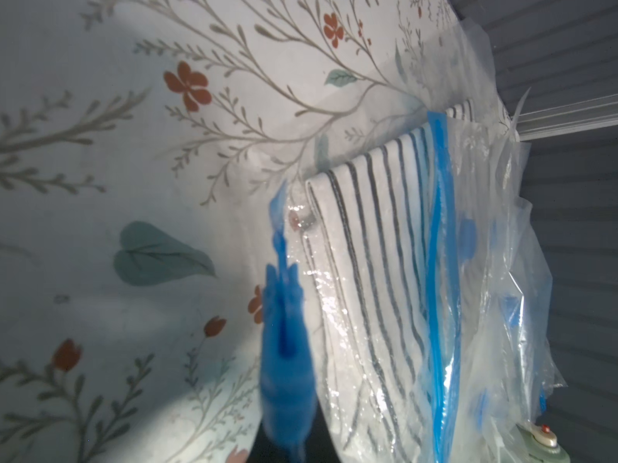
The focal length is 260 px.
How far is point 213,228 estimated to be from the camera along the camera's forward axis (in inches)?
3.64

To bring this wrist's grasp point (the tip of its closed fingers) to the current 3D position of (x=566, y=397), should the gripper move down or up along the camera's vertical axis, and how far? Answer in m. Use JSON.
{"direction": "down", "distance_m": 0.232}

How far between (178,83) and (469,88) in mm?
321

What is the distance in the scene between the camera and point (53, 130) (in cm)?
6.1

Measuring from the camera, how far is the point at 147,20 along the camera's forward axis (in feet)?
0.244

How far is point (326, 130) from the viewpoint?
13.3cm

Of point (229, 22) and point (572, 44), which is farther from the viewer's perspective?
point (572, 44)

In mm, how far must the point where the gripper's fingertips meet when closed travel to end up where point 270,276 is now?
38

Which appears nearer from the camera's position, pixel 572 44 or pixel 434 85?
pixel 434 85

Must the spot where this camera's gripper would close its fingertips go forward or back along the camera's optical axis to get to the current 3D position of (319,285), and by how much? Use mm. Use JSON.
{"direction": "forward", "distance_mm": 33}

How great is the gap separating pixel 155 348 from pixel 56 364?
0.93 inches

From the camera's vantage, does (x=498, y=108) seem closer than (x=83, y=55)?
No

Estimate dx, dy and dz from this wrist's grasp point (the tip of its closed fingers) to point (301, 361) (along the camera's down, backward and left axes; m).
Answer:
(0.001, -0.014, -0.004)

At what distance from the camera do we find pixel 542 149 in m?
0.549

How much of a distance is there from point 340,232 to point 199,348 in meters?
0.081

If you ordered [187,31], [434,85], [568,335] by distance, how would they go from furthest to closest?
[568,335] > [434,85] > [187,31]

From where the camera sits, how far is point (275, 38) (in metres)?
0.109

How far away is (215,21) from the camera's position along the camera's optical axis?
0.089 m

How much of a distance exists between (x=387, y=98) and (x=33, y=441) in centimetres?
21.2

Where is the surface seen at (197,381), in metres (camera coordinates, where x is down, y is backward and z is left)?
(0.050, -0.090, 0.040)

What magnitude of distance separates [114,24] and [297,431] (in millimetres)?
114

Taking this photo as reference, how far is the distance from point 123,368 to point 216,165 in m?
0.067

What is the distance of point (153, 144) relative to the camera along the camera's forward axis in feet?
0.252

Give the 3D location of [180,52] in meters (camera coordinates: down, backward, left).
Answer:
(-0.054, -0.081, 0.042)

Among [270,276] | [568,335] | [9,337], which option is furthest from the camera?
[568,335]

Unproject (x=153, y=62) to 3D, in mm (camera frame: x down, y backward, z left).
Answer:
(-48, -76, 48)

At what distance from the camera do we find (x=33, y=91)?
0.058 metres
